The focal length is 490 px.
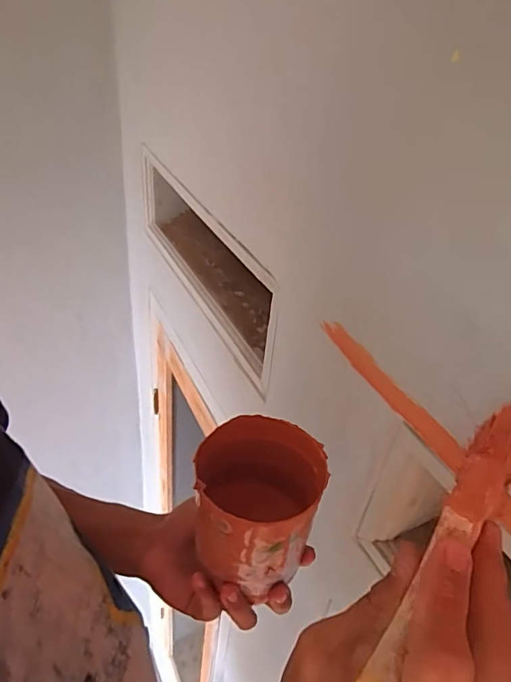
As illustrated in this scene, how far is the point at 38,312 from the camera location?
1016mm

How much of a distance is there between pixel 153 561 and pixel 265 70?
77.7cm

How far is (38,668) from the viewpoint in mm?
259

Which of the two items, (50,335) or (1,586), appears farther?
(50,335)

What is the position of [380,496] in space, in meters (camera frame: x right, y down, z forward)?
(0.105, 0.131, 0.409)

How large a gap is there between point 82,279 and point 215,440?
0.77 m

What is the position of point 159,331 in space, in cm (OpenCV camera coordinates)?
(-18.6, -1.8, 94.7)

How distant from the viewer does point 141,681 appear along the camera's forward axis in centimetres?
36.9

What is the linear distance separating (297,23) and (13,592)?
2.572 feet

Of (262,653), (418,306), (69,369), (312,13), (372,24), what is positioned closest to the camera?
(418,306)

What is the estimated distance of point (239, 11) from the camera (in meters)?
0.73

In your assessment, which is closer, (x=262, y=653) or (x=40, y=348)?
(x=262, y=653)

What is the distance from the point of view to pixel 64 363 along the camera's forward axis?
108.1 centimetres

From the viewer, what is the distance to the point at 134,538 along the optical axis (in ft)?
1.39

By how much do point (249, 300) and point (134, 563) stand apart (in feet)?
1.23

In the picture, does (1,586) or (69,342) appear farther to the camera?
(69,342)

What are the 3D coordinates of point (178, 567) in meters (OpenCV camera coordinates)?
(-0.065, 0.191, 0.410)

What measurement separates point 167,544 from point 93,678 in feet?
0.37

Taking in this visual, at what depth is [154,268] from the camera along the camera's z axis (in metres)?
0.91

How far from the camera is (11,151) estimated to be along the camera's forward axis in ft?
2.87

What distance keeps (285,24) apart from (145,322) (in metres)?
0.58

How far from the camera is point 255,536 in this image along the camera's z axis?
0.30 m

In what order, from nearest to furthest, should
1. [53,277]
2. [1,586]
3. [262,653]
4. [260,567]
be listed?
[1,586] → [260,567] → [262,653] → [53,277]
